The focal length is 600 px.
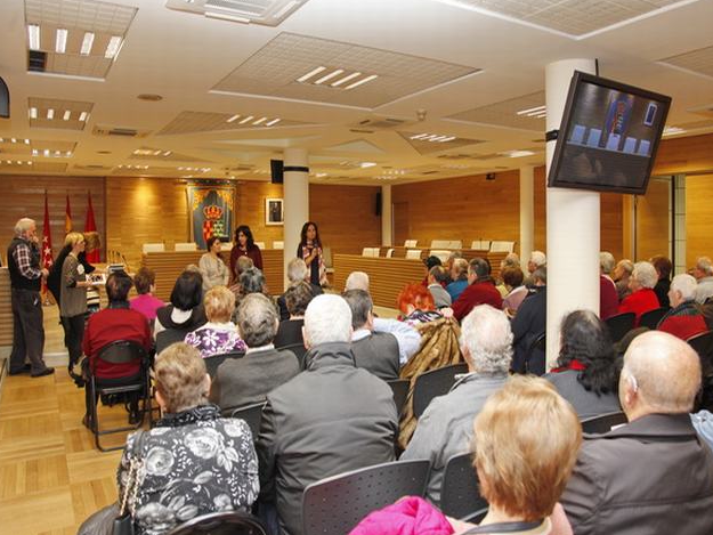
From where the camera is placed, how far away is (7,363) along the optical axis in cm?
676

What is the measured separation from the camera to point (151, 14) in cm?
384

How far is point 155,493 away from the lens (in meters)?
1.91

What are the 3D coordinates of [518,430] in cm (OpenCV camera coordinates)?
(34, 34, 125)

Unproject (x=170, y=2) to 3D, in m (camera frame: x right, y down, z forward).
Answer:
(-1.11, -1.58, 3.60)

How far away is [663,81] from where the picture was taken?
228 inches

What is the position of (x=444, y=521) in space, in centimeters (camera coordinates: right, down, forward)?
(19, 54, 129)

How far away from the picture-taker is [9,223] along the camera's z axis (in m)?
15.2

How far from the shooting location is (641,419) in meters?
1.78

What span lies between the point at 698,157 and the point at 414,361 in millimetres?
8296

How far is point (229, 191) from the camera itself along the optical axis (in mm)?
17196

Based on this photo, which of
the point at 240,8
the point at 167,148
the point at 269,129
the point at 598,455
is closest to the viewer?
the point at 598,455

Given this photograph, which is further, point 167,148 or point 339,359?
point 167,148

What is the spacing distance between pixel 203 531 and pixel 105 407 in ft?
14.0

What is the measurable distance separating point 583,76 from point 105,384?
13.5ft

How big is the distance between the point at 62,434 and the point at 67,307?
6.89 feet

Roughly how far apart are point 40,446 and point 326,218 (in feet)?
50.0

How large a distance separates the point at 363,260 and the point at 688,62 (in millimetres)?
8719

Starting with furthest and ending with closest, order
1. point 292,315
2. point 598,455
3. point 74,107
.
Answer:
point 74,107, point 292,315, point 598,455

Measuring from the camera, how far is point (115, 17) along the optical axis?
3.92 meters

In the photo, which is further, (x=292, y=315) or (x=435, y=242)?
(x=435, y=242)

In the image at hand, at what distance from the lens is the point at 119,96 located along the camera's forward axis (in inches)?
247

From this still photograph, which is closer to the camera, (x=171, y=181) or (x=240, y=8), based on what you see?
(x=240, y=8)
